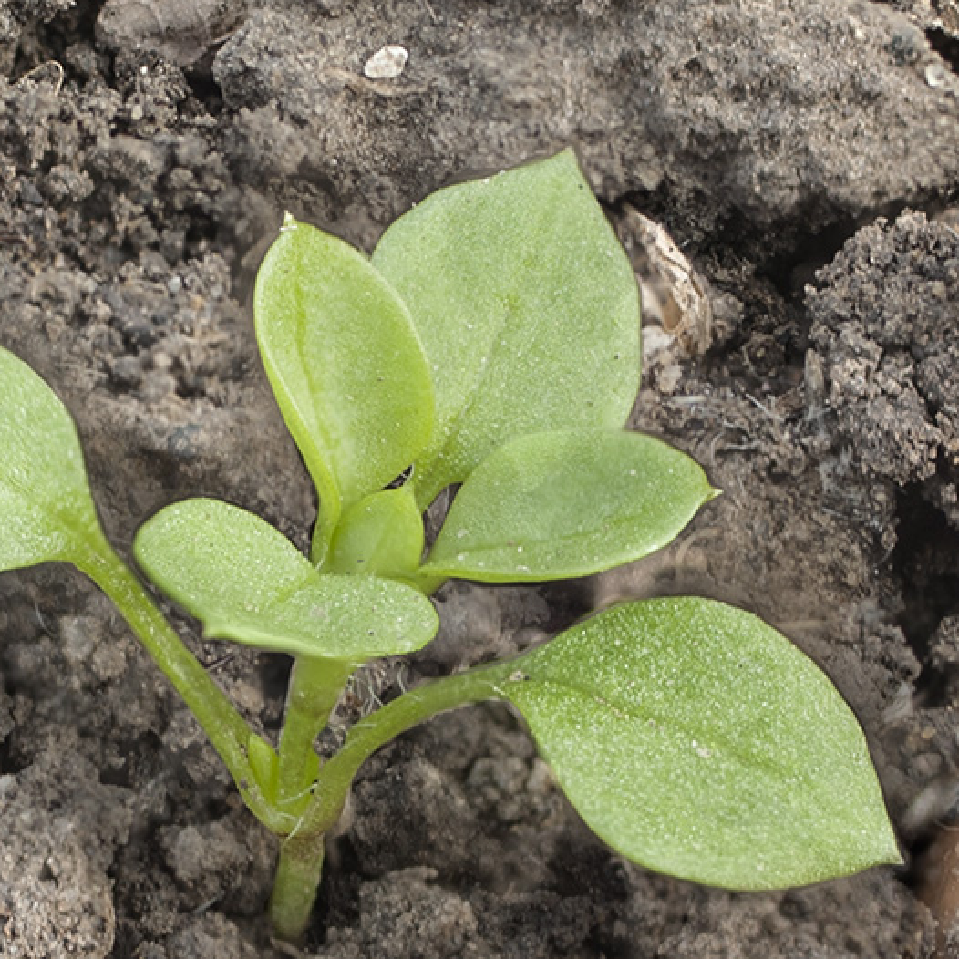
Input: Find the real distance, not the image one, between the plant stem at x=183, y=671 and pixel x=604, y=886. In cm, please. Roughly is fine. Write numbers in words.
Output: Two centimetres.
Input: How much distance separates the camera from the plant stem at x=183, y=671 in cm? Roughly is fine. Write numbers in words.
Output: Nine centimetres.
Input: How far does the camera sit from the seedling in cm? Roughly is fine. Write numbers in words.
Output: Nine centimetres.
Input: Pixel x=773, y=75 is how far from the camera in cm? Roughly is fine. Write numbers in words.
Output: Eleven centimetres.
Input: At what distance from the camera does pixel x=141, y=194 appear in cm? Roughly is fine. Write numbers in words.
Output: Eleven centimetres.
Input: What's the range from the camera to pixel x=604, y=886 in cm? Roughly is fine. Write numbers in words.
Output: Ten centimetres.
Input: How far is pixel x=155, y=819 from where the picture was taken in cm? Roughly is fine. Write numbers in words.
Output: Ten centimetres.
